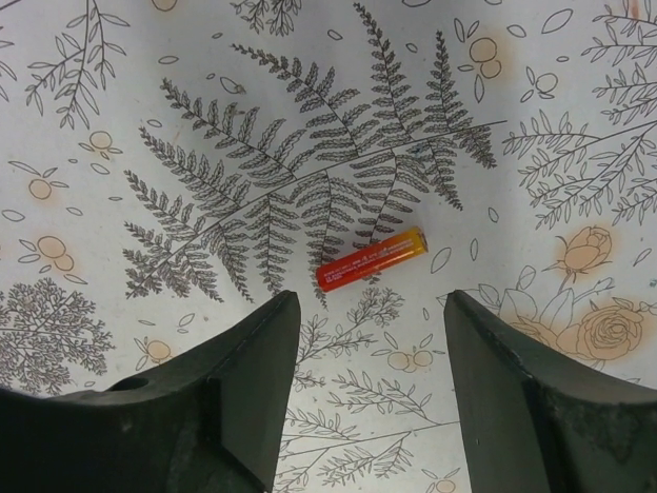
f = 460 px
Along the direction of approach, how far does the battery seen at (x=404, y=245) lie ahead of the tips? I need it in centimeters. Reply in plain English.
Around 2.5 cm to go.

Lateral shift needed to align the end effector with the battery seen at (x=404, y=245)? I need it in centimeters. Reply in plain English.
Looks like 1.2 cm to the right.

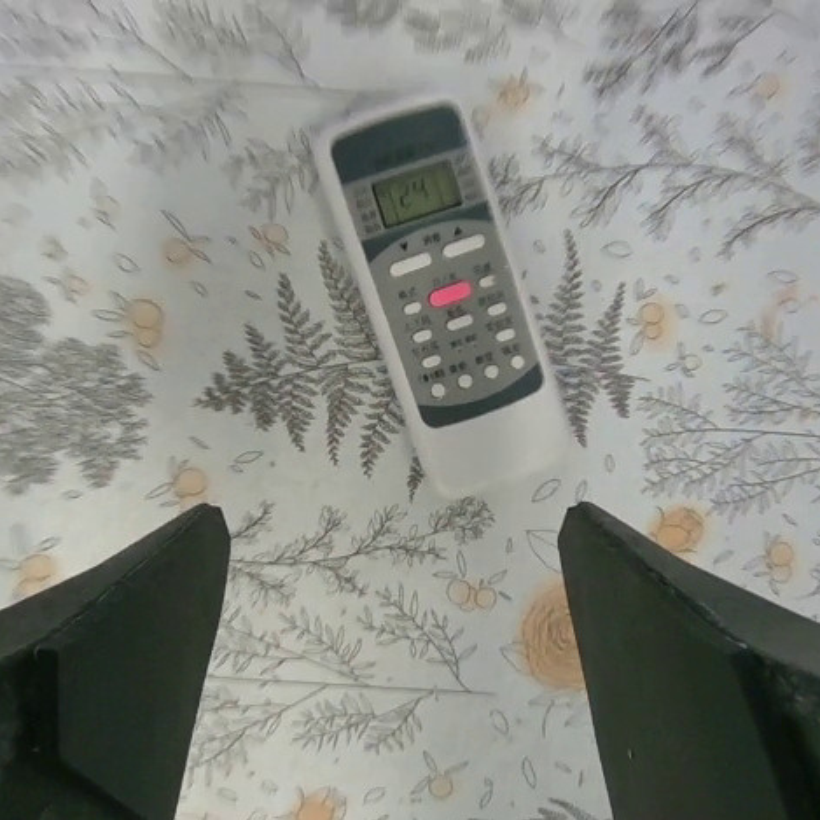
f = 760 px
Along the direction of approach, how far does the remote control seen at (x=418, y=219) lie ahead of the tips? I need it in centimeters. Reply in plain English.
Around 13.2 cm to go.

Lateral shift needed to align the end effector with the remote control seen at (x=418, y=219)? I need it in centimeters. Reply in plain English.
Looks like 0.8 cm to the right.

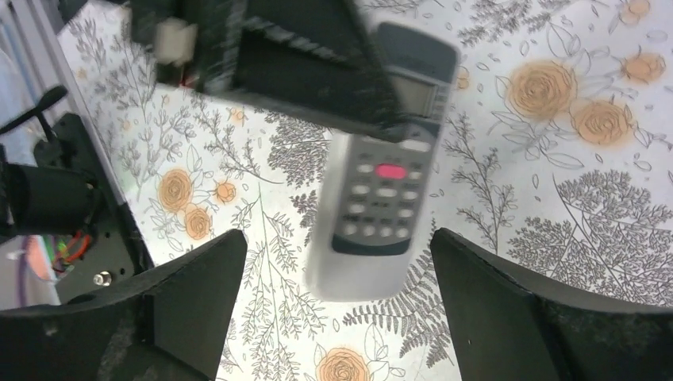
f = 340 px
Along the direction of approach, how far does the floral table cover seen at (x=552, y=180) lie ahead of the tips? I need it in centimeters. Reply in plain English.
Around 6.2 cm to go.

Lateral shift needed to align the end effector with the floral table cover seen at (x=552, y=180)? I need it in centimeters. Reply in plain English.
Looks like 13.4 cm to the right.

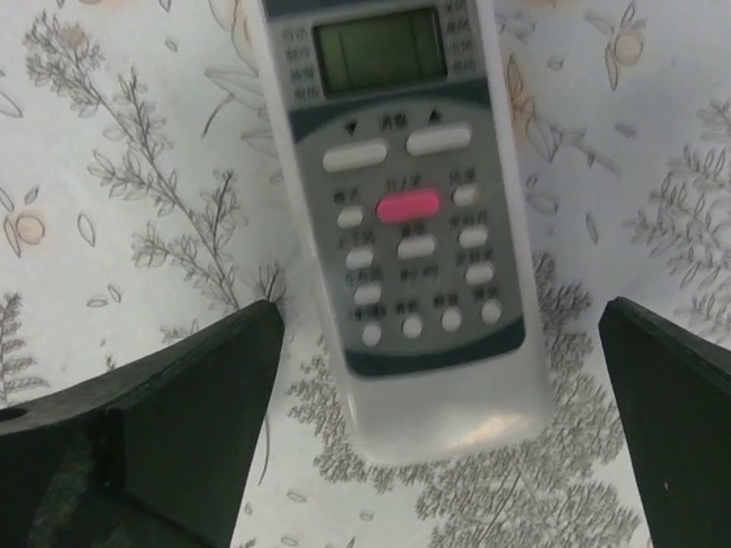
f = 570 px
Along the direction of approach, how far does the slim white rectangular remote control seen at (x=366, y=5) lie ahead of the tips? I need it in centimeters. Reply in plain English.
Around 3.3 cm to go.

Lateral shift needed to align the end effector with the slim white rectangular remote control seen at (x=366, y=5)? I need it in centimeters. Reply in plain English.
Looks like 1.6 cm to the left.

